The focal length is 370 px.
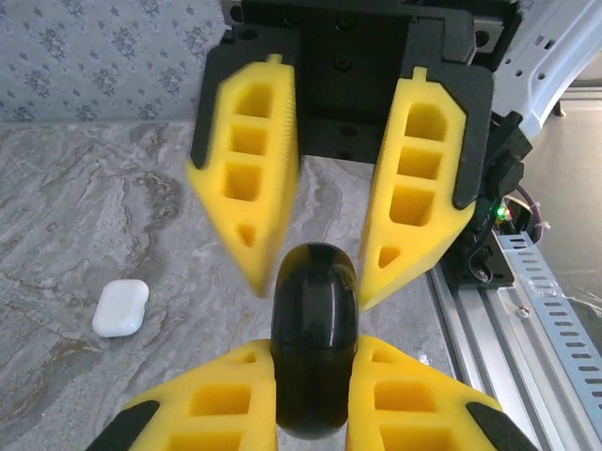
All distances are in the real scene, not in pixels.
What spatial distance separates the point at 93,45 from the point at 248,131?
0.651 meters

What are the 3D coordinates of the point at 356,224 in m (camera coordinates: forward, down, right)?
(0.453, -0.002, 0.063)

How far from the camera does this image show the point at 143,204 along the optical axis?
475 millimetres

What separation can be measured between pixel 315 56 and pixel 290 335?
3.65 inches

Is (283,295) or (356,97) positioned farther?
(356,97)

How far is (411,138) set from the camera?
98mm

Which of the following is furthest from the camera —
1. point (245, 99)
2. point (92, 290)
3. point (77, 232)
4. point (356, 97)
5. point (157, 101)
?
point (157, 101)

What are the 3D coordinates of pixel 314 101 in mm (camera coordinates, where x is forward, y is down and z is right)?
(141, -48, 3)

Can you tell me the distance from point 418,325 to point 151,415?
1.106 feet

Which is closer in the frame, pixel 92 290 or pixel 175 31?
pixel 92 290

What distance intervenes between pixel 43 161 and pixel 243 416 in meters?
0.621

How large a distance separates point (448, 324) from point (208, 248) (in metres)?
0.270

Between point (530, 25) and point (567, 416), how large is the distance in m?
0.335

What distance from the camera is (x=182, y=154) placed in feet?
1.802

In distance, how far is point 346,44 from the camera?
11.8 centimetres

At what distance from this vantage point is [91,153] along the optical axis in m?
0.550

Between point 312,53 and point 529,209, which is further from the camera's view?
point 529,209

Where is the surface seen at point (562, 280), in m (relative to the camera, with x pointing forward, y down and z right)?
(0.397, 0.059, 0.280)

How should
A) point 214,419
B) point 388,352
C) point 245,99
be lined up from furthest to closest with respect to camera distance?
point 245,99
point 388,352
point 214,419

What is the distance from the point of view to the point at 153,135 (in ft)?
1.910

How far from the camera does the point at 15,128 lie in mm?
597

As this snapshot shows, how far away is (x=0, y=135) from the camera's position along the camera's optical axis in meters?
0.582

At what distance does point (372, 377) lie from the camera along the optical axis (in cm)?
7.0
